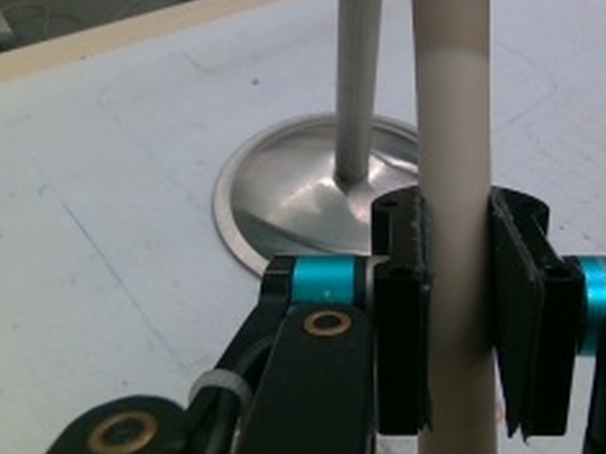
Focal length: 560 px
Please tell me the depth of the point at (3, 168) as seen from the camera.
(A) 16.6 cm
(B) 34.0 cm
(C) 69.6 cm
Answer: (B)
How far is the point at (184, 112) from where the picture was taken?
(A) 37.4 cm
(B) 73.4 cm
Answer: (A)
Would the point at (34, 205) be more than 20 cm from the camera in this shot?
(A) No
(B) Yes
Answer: (B)
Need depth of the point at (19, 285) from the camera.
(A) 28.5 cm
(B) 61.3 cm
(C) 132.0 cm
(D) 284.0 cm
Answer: (A)
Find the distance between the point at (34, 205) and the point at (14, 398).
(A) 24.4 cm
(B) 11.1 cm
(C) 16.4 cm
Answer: (B)
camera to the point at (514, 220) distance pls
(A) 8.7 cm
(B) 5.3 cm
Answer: (A)
